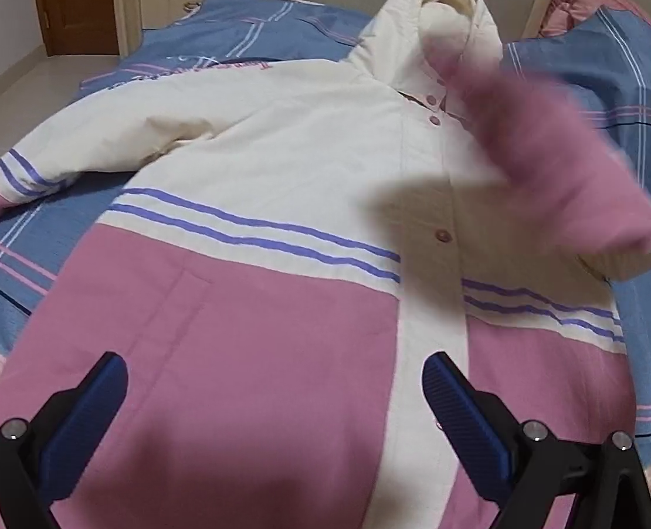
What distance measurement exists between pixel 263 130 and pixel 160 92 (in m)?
0.12

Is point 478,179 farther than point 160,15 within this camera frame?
No

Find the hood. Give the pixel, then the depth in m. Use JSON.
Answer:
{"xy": [443, 20], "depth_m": 0.447}

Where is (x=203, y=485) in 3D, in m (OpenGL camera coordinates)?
(-0.059, -0.117, -0.156)

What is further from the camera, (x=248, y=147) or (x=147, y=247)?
(x=248, y=147)

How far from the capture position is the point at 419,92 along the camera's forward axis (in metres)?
0.43

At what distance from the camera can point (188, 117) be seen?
29.1cm

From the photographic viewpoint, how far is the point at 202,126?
30.0cm

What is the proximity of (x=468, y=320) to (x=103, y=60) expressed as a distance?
6.533 ft

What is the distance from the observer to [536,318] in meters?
0.27

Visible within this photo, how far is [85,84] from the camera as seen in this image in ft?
1.31

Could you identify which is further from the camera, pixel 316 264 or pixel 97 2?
pixel 97 2

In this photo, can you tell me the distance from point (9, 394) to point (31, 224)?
15.9cm

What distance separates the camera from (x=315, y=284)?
0.801 ft

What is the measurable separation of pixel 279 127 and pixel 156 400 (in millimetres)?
274

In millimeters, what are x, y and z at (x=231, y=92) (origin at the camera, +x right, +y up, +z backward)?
(-97, 187, -351)

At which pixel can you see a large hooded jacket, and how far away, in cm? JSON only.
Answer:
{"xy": [273, 207], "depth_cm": 27.8}

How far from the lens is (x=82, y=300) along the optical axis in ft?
0.63

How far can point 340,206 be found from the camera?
29.9 cm
